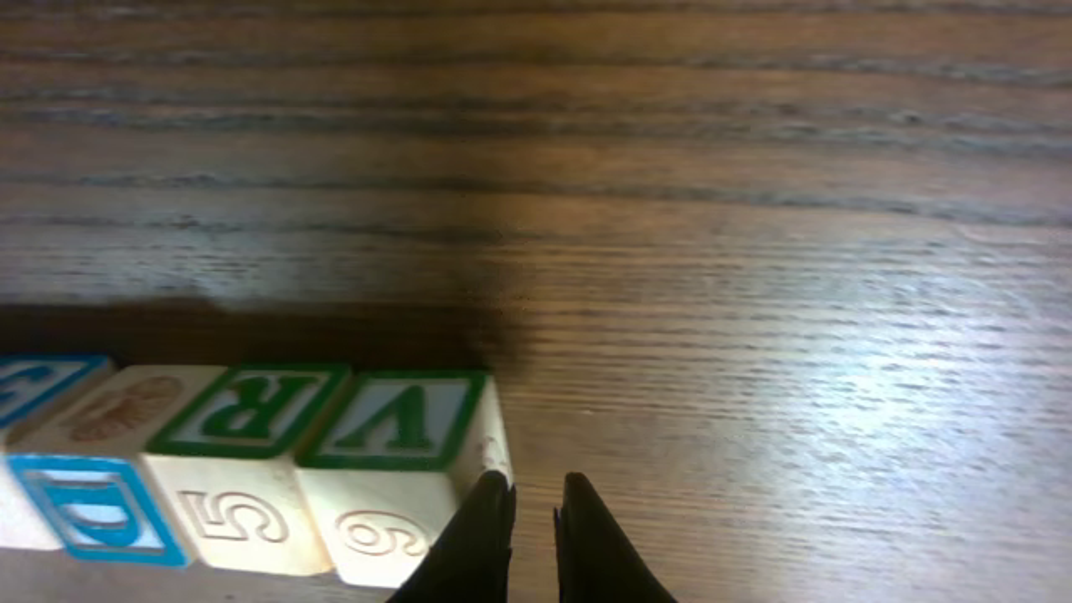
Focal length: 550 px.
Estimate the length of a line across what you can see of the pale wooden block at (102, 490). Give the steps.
Real size ~ 4.0 cm
Opposite edges: (90, 561), (124, 369)
Size in the image = sqrt((124 - 90)**2 + (561 - 369)**2) = 195 px
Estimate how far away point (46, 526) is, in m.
0.108
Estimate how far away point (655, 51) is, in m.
0.082
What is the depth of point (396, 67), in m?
0.089
